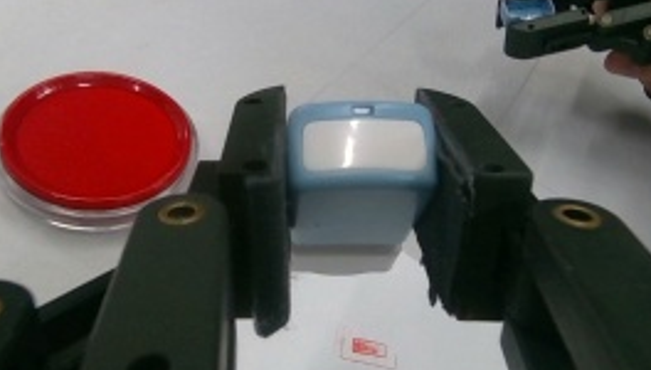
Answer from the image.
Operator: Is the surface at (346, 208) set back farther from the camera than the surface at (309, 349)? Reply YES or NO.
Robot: NO
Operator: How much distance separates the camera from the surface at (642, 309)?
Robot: ~2.4in
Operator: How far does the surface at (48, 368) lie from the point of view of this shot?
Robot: ~2.5in
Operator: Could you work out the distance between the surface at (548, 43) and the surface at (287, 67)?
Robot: ~5.5in
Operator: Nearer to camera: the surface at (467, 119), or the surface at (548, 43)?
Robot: the surface at (467, 119)
